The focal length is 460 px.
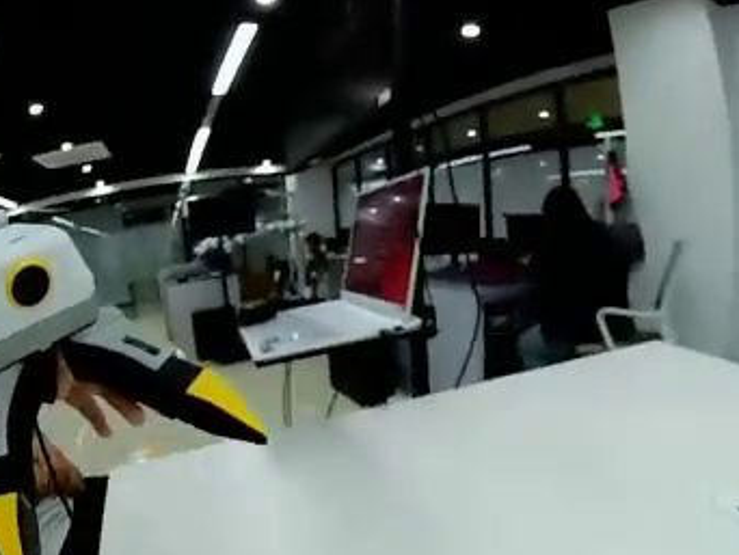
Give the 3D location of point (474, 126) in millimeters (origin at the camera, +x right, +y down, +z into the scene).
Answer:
(909, -1392, 3898)

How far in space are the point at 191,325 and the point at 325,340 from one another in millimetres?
2984

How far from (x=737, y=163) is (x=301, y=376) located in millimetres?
2808

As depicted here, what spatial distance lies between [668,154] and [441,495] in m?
2.150

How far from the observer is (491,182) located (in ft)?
12.425

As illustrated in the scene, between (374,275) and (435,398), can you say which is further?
(374,275)

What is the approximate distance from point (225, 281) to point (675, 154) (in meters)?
3.063

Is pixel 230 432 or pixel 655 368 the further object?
pixel 655 368

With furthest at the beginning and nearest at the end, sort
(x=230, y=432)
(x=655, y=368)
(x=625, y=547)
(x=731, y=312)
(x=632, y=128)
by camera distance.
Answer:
(x=632, y=128), (x=731, y=312), (x=655, y=368), (x=625, y=547), (x=230, y=432)

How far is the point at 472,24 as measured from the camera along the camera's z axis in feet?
9.352

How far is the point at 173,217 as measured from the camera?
4807mm

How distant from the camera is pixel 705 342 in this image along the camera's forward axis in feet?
5.460

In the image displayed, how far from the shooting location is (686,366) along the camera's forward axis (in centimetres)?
77.9

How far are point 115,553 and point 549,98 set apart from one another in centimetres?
363.7

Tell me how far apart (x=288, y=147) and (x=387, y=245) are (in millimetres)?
4433

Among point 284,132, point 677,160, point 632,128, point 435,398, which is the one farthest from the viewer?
point 284,132

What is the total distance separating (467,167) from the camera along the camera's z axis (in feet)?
13.283

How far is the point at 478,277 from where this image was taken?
2.119 metres

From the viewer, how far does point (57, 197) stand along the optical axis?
4.326m

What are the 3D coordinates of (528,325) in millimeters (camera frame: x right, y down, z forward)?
(719, 200, 1981)

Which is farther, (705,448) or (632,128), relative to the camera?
(632,128)

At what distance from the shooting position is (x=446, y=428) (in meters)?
0.575

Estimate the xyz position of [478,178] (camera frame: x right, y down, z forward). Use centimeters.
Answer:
(94.5, -90.6, 392.6)
